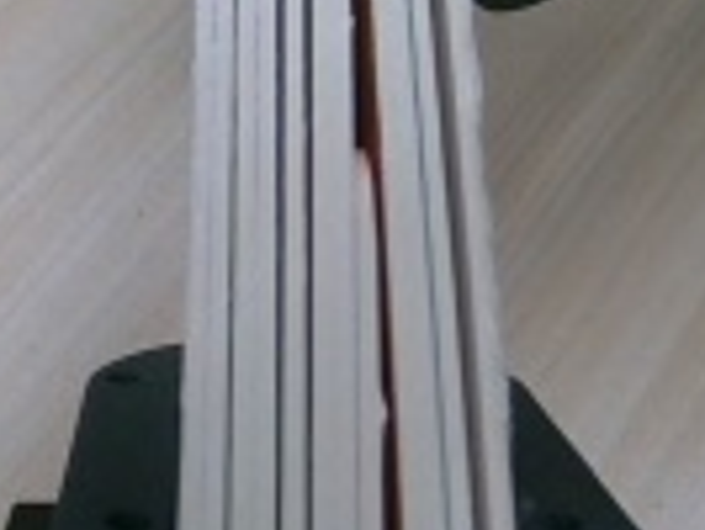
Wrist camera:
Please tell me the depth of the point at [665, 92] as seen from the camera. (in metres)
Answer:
Approx. 0.242 metres
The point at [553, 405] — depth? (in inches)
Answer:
Approx. 8.1 inches
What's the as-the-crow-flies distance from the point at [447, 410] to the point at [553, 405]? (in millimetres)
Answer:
Approx. 132 millimetres
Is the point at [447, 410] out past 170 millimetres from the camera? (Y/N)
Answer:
N
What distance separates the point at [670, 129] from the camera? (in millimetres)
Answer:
Approx. 238 millimetres
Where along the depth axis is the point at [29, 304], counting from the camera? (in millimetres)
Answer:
Approx. 202 millimetres
